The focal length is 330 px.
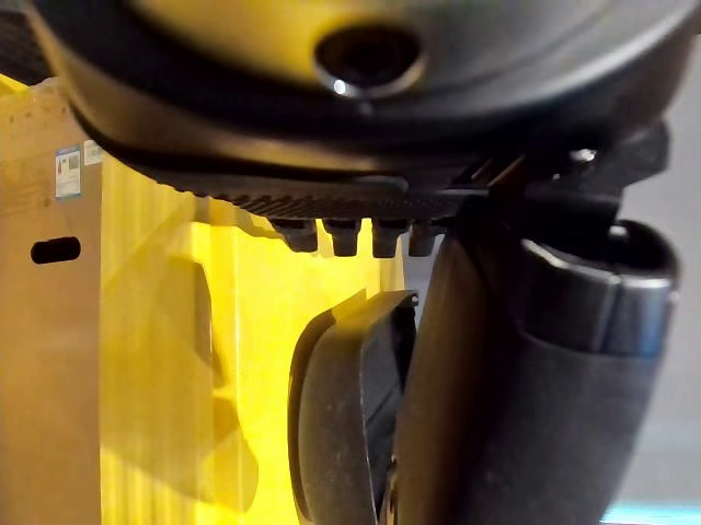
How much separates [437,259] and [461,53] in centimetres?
4.6

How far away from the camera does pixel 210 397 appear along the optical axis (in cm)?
13.5

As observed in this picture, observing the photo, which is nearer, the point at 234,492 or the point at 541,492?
the point at 541,492

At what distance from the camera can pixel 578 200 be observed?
56 millimetres

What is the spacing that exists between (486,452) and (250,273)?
119 mm

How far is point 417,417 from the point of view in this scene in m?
0.07

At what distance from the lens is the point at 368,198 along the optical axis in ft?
0.21

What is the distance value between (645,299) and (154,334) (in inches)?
6.39

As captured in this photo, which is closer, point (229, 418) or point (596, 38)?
point (596, 38)

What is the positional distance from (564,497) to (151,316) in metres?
0.15

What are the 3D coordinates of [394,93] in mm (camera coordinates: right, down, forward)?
(4, -23, 41)

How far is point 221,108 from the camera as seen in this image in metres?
0.04

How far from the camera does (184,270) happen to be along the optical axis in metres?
0.14

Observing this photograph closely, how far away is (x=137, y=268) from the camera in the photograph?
145 mm

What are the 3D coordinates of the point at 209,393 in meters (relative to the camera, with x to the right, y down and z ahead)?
(-0.064, 0.047, 0.135)

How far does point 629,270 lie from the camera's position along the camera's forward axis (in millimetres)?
43

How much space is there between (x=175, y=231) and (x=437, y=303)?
0.403 ft

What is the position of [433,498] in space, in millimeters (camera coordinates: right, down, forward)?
(13, 41, 61)

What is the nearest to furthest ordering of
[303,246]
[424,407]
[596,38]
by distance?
[596,38], [424,407], [303,246]

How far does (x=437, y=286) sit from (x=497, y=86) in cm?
4.0

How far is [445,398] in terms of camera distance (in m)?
0.06

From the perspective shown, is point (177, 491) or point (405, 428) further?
point (177, 491)

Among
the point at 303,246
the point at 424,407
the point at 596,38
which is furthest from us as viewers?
the point at 303,246
